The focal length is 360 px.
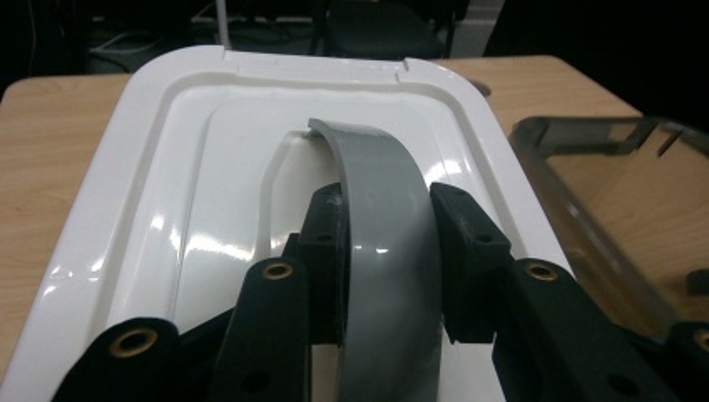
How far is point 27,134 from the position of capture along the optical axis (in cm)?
33.0

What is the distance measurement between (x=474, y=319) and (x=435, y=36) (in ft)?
4.00

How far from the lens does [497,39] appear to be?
1.36m

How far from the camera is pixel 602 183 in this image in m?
0.40

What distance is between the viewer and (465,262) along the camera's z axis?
0.07m

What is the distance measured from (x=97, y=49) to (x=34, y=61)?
65.8 cm

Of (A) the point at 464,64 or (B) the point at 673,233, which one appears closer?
(B) the point at 673,233

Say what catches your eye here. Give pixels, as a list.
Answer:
- grey handle (385, 243)

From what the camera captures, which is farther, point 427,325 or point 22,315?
point 22,315

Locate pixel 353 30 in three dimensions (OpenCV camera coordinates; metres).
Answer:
(-0.003, -0.505, 1.074)

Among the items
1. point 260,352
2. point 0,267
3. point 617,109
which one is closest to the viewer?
point 260,352

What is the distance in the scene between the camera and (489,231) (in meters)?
0.08

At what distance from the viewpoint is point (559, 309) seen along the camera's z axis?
0.06 metres

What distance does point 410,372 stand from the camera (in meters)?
0.08

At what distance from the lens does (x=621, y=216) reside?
1.234 ft

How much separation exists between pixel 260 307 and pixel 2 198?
1.109ft

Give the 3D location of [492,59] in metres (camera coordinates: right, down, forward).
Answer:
(0.232, -0.239, 0.609)

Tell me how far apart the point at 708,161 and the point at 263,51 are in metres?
1.86
